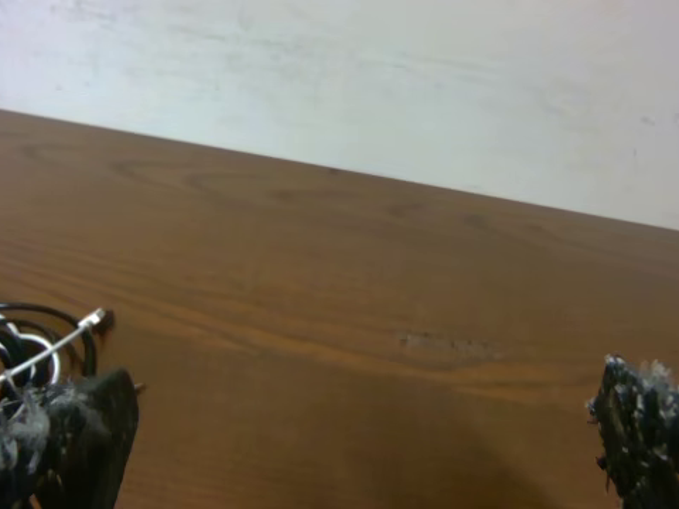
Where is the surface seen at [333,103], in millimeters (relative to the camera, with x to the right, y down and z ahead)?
(-7, -187, 570)

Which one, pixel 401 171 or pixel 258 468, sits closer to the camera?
pixel 258 468

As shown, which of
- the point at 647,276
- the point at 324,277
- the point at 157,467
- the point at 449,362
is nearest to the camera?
the point at 157,467

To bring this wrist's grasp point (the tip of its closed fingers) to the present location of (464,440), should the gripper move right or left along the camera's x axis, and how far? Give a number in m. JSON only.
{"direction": "right", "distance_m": 0.075}

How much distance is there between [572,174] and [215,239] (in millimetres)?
442

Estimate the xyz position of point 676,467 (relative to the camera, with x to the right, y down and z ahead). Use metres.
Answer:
(0.054, 0.034, 0.071)

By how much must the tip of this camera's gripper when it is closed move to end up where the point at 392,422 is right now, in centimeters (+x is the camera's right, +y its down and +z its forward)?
(3.0, 7.1, 19.4)

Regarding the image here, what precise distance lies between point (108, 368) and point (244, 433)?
102 mm

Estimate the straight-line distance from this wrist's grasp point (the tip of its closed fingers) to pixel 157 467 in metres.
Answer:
0.201

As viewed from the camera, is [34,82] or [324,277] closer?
[324,277]

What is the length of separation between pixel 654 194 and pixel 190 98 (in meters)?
0.608

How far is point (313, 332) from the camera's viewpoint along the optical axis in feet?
1.143

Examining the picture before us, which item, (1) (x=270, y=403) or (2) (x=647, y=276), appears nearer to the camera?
(1) (x=270, y=403)

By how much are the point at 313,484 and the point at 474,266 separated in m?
0.275

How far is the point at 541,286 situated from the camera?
1.433ft

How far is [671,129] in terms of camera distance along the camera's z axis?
1.732 feet

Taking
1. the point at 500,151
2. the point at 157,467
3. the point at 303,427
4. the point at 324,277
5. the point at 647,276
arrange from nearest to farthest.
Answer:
the point at 157,467 → the point at 303,427 → the point at 324,277 → the point at 647,276 → the point at 500,151

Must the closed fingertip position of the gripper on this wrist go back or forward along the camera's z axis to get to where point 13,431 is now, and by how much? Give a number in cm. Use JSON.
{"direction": "back", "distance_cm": 2.4}

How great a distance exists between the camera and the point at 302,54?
0.546 m

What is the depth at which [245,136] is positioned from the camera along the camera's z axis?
0.609m

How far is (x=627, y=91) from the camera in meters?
0.513

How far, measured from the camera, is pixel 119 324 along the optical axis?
332mm

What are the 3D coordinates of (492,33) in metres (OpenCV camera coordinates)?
(0.172, -0.248, 0.504)

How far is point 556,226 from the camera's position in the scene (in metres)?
0.548

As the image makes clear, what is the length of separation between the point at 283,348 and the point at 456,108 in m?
0.375

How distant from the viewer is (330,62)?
0.546 meters

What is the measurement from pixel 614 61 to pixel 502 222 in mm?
217
